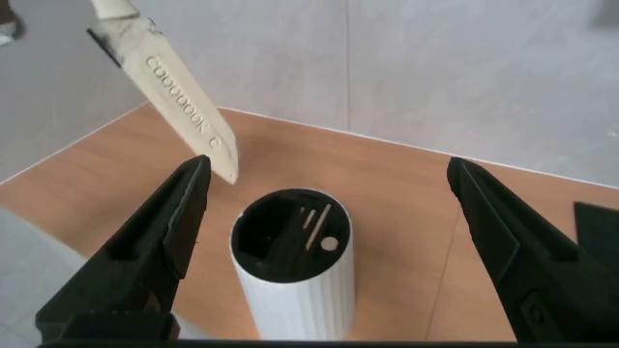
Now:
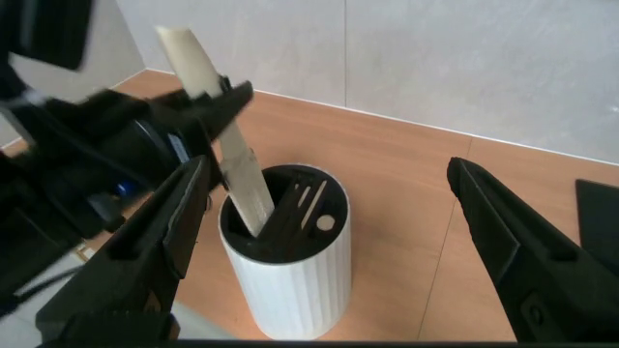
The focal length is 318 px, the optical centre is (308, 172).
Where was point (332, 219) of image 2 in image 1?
[335, 241]
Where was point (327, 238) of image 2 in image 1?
[331, 258]
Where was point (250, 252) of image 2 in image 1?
[258, 272]
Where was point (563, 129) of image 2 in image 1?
[561, 153]
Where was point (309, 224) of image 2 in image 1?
[313, 245]
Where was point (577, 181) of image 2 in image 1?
[576, 204]
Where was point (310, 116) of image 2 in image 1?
[317, 139]
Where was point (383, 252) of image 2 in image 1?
[386, 273]
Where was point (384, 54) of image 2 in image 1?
[387, 81]
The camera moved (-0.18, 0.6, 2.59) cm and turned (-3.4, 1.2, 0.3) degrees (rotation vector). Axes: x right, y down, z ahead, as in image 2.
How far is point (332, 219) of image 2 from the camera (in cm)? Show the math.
In image 1: (335, 241)
Lens distortion: small
With the camera's turn undone = (335, 241) rotated by (3.4, -1.2, -0.3) degrees = (328, 221)
Shift in x = 328 − 332 = -4 px, too small to triangulate
Estimated depth ≈ 36.3 cm
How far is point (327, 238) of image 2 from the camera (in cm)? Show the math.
In image 1: (331, 258)
Lens distortion: small
With the camera's turn undone = (331, 258) rotated by (3.4, -1.2, -0.3) degrees = (324, 238)
Shift in x = 324 − 327 = -3 px, too small to triangulate
Estimated depth ≈ 34.7 cm
